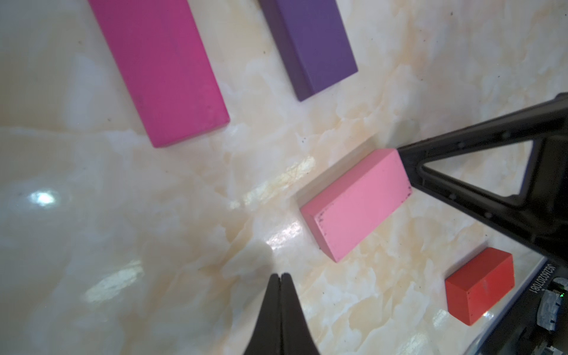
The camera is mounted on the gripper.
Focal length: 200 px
the red block at (479, 286) length estimate ... 7 cm
spatial distance the purple bar at (310, 46) to the pink block at (356, 204) ... 7 cm
closer one (the pink block at (356, 204), the red block at (479, 286)) ... The pink block
